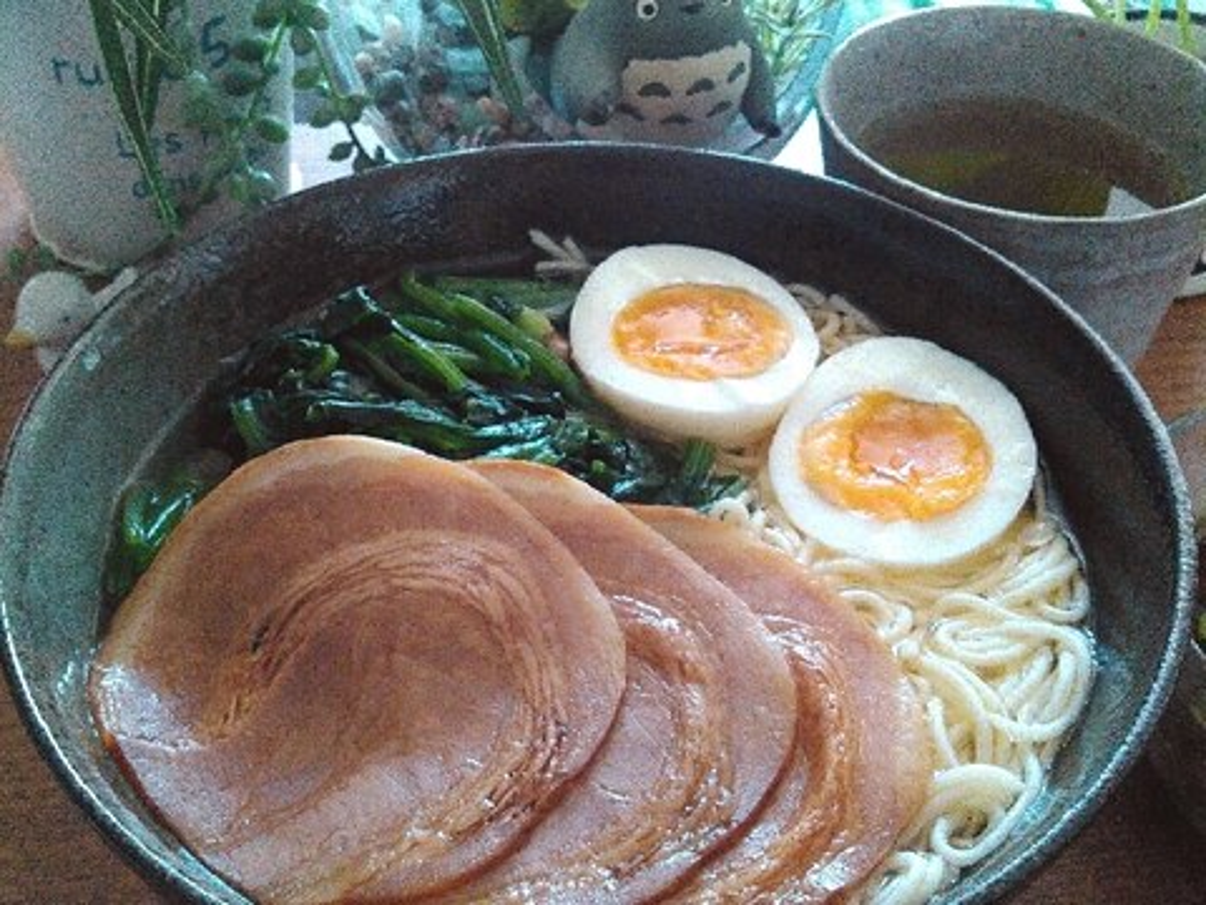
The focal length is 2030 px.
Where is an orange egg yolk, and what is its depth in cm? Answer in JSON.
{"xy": [895, 456], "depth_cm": 36.9}
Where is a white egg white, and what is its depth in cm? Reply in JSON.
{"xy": [918, 385], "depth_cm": 37.9}
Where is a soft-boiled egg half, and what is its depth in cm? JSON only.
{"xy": [903, 453], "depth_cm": 37.0}
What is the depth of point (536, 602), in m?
0.327
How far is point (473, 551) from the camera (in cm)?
33.3
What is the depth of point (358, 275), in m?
0.396
